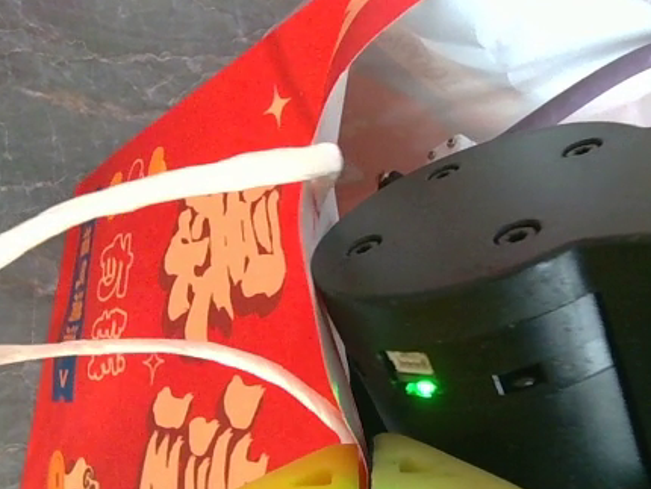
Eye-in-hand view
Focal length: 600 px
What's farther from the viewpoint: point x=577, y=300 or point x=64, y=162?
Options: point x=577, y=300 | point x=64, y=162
point x=64, y=162
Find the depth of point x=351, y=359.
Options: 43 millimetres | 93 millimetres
93 millimetres
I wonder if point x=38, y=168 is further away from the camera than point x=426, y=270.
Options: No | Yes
Yes
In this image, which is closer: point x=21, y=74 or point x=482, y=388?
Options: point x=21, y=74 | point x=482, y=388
point x=482, y=388
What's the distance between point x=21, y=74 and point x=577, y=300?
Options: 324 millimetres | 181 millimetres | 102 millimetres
324 millimetres
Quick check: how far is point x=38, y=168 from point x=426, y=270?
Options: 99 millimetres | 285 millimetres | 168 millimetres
285 millimetres
